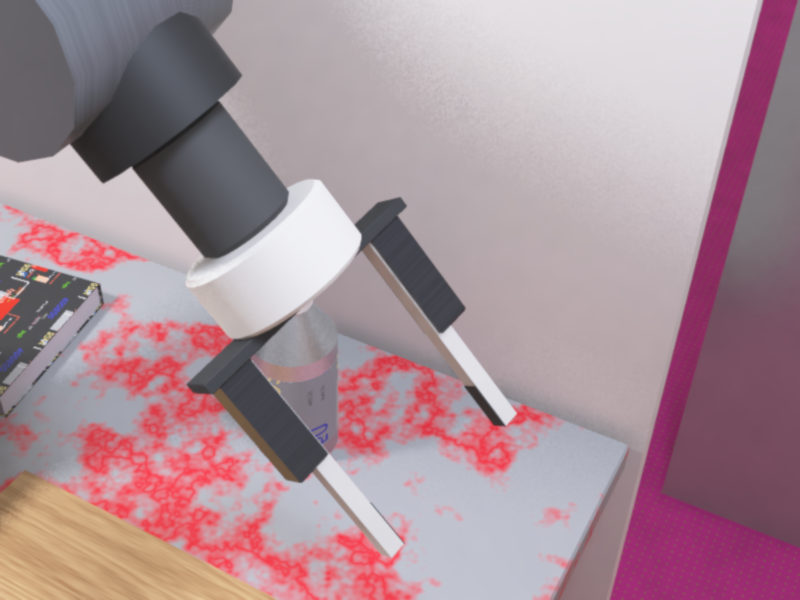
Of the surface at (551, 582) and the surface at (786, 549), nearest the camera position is the surface at (551, 582).
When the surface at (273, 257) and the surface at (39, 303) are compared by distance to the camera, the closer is the surface at (273, 257).
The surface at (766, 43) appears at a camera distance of 117.0 inches.
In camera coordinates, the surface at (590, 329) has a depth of 33.9 inches.
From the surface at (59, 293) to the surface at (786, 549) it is 49.4 inches.
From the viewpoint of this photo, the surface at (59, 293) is 38.4 inches away.
